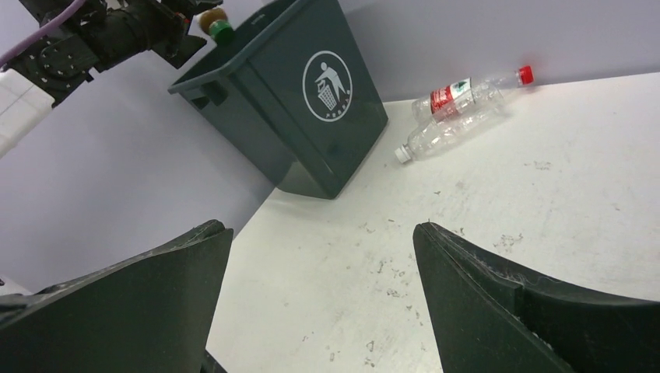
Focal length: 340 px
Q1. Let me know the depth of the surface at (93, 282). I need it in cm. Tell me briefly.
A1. Relative to the camera, the surface at (93, 282) sits at a depth of 7.7 cm.

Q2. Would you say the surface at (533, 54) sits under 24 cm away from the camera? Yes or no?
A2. No

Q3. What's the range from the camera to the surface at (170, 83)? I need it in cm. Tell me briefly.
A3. The estimated depth of the surface at (170, 83) from the camera is 72.0 cm.

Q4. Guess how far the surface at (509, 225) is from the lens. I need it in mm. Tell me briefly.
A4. The surface at (509, 225) lies at roughly 464 mm from the camera.

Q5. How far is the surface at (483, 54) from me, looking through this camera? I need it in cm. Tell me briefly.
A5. Relative to the camera, the surface at (483, 54) sits at a depth of 64.5 cm.

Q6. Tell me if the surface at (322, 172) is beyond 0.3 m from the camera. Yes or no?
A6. Yes

